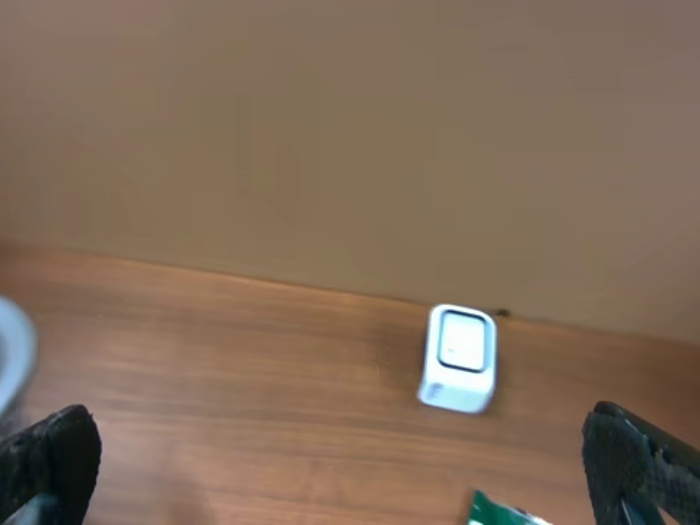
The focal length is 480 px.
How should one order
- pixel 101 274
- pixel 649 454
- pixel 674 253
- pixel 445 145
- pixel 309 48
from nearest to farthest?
pixel 649 454, pixel 309 48, pixel 445 145, pixel 674 253, pixel 101 274

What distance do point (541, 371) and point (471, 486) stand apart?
0.754 feet

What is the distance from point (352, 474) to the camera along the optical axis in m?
0.57

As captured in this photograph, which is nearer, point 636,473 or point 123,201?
point 636,473

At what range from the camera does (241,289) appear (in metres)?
0.76

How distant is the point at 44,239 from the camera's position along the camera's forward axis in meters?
0.74

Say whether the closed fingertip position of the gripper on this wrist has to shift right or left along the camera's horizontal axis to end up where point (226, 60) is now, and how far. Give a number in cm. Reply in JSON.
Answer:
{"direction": "left", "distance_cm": 13.5}

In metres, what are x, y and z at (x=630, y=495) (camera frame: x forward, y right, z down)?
(0.077, 0.046, 0.038)

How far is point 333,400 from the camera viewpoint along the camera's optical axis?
636mm

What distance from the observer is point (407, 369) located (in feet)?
2.27

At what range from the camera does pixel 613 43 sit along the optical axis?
488mm

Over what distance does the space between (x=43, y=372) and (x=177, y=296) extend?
0.20m

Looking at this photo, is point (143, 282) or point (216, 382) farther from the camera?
point (143, 282)

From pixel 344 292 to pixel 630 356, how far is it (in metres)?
0.48

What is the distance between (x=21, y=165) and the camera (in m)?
0.64

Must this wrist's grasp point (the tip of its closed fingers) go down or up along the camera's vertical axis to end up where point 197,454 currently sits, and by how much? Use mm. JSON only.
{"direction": "down", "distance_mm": 195}

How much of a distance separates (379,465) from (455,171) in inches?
14.97

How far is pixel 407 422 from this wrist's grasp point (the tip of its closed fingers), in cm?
56.8

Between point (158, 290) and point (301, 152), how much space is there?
1.066ft

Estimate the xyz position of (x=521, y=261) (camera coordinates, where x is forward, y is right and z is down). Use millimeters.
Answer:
(709, 255, -1)

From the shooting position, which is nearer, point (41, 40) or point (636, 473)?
point (636, 473)

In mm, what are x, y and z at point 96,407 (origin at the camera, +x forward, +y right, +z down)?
(580, -315, 180)

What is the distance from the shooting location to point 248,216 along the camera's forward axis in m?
0.68

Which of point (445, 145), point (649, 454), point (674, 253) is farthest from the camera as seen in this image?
point (674, 253)

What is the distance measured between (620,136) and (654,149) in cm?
4.9

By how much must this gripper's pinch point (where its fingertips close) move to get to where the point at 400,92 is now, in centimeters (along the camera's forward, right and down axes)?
(44.2, 5.9, -22.7)

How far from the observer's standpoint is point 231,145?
59.9 cm
